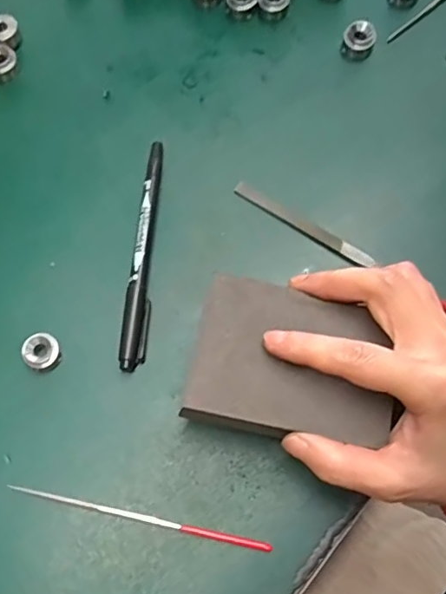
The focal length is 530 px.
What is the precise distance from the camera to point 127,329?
0.287 m

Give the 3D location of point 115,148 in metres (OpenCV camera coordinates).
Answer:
(-0.065, -0.086, 0.340)

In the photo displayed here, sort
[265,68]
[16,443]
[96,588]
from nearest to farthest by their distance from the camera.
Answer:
[96,588], [16,443], [265,68]

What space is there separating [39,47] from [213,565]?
340mm

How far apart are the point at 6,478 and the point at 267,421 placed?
0.141 metres

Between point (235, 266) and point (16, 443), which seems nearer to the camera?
point (16, 443)

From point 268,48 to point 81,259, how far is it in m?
0.182

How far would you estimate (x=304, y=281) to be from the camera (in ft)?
0.863

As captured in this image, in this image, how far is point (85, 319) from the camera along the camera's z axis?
29.7 cm

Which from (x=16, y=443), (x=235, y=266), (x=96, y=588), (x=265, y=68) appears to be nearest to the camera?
(x=96, y=588)

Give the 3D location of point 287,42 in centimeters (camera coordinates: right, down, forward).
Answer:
(3.9, -15.6, 37.3)

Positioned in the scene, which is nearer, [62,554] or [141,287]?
[62,554]

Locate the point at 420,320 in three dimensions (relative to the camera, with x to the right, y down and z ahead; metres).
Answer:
(0.086, 0.012, 0.241)

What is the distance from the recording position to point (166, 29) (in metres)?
0.382

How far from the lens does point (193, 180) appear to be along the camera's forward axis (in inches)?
13.23

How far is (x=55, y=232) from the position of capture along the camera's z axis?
12.62 inches

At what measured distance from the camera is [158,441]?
0.274 m

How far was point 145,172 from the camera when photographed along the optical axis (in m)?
0.328

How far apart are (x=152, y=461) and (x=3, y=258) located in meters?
0.149

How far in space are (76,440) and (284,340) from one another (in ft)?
0.405

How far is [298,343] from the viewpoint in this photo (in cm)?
23.7

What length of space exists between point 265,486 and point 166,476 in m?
0.052

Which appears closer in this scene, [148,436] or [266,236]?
[148,436]
